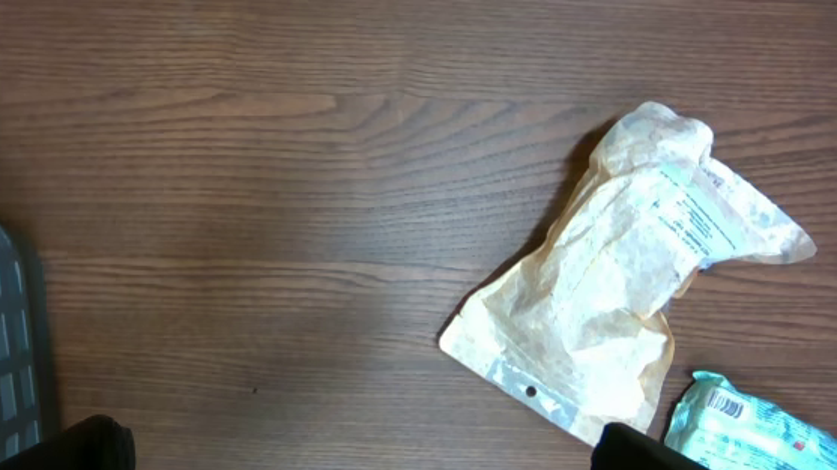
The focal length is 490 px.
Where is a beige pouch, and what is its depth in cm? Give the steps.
Location: (558, 332)
Edges: (517, 398), (731, 171)
Span in pixels = √((731 − 517)² + (398 − 171)²) = 312 px
Actual span ≈ 21.0 cm
Distance = focal length × actual span / span in pixels = 490 × 21.0 / 312 = 33.0 cm
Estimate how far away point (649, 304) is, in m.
0.329
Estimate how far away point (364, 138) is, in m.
0.361
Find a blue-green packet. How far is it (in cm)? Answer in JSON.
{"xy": [735, 433], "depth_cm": 34.8}
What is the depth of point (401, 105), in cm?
36.1
